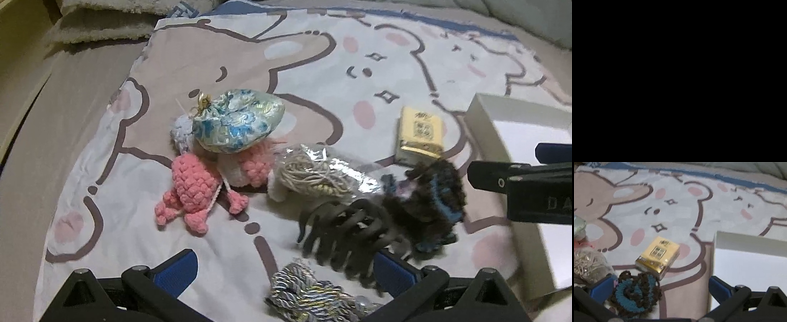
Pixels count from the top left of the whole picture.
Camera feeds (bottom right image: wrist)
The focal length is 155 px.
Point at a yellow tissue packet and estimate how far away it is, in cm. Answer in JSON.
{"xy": [658, 256], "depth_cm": 27.3}
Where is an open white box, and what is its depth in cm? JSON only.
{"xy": [762, 272], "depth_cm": 26.7}
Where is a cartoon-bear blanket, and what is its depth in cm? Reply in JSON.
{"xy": [669, 211], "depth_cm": 38.7}
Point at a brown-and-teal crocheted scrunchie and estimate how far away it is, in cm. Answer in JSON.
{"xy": [636, 294], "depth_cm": 20.7}
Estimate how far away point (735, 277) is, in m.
0.264
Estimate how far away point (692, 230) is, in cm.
34.8
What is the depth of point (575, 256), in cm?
23.7
